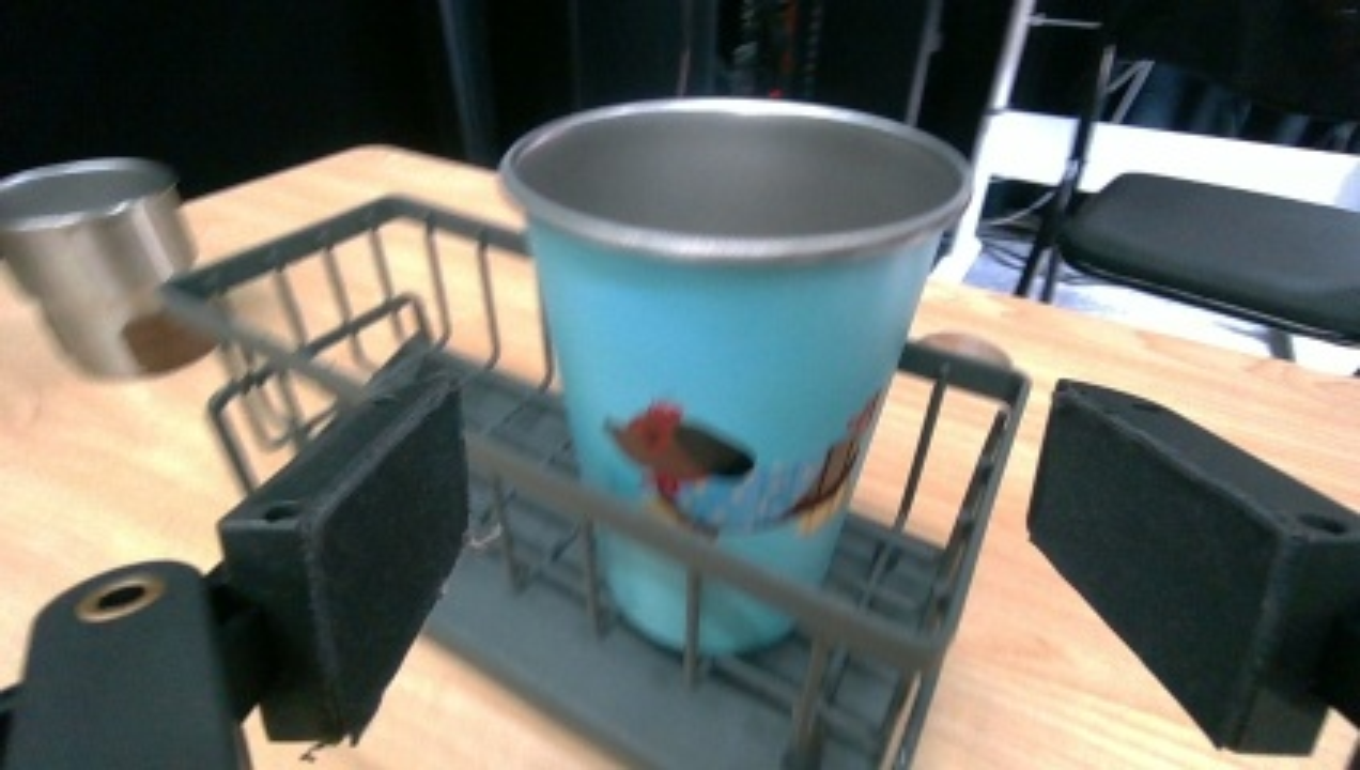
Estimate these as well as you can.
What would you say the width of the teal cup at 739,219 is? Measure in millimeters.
73 mm
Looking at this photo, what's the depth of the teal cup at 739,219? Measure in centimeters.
17.0 cm
